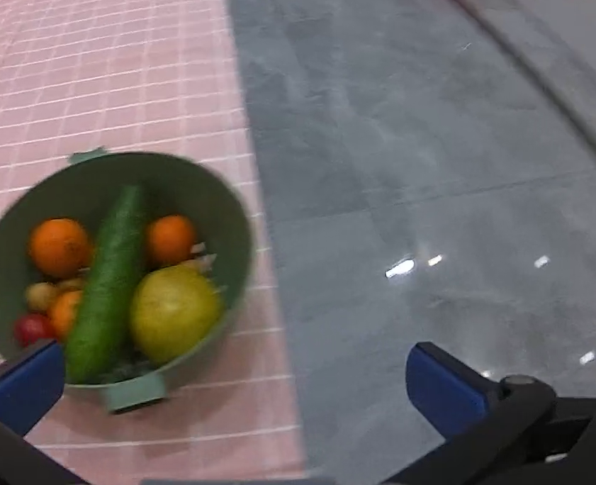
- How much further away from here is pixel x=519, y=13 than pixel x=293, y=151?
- About 462 mm
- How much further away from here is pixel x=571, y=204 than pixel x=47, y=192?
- About 648 mm
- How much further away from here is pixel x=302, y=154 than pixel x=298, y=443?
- About 787 mm
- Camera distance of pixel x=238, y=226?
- About 351 mm
